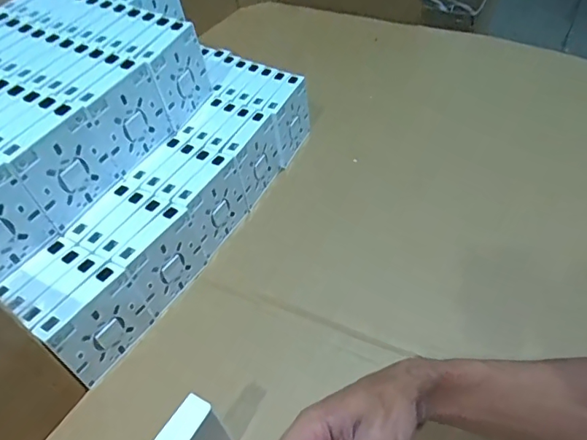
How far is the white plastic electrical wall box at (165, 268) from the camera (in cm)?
48.5
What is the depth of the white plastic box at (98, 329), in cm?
43.7
